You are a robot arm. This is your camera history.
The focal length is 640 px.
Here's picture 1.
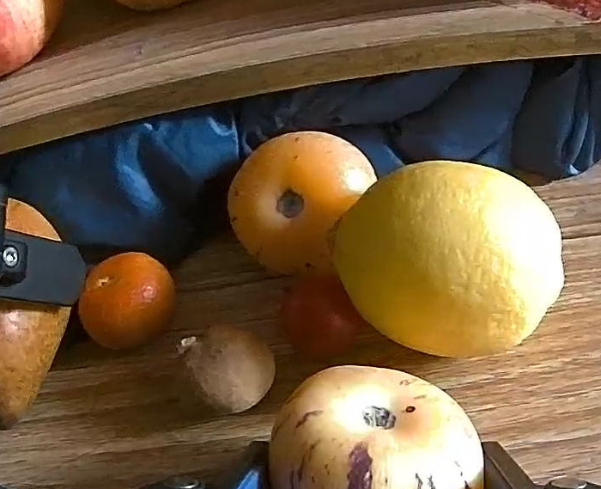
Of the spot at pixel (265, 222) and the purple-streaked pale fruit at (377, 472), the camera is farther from the spot at pixel (265, 222).
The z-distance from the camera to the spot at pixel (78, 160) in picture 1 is 20.7 centimeters.
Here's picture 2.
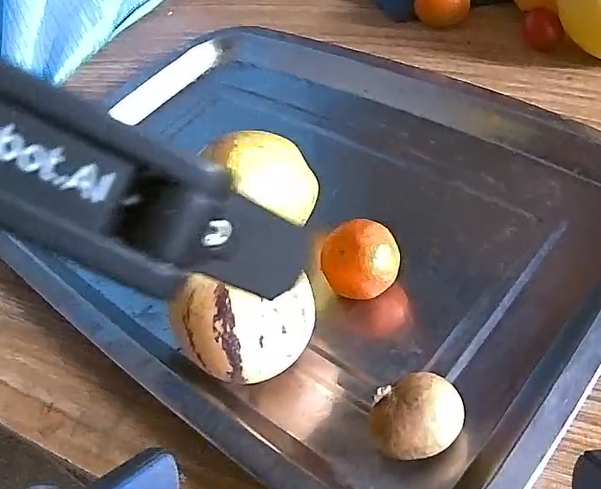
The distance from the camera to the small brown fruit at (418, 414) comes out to 18.0 centimeters.
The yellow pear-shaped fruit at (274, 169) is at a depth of 24.1 centimeters.
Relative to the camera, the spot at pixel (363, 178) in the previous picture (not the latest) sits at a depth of 19.1 centimeters.
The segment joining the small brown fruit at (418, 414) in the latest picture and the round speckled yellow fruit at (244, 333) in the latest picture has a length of 5.8 centimeters.
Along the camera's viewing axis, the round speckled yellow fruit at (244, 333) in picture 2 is 19.6 centimeters out.
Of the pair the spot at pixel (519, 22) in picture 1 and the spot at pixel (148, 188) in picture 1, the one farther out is the spot at pixel (148, 188) in picture 1.
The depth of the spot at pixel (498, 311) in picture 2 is 22.4 centimeters.
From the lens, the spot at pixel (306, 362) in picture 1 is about 19.1 centimeters away.
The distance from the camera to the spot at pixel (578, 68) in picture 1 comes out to 19.8 centimeters.
